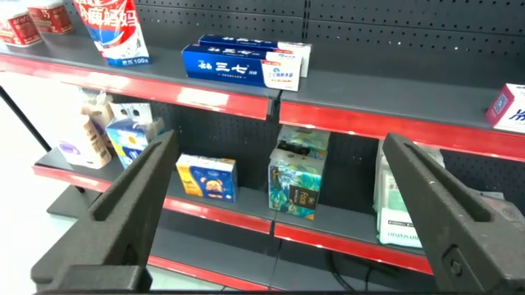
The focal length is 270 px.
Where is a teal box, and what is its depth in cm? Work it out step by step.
Pixel: (294, 169)
Opposite edges: (269, 178), (319, 190)
Apparent span = √((319 − 269)² + (190 − 178)²) = 51 px
Real span ≈ 12.9 cm
Distance = focal length × real span / apparent span = 270 × 12.9 / 51 = 68.3 cm
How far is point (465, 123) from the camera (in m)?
0.434
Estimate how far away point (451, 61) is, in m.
0.607
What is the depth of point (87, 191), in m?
1.439
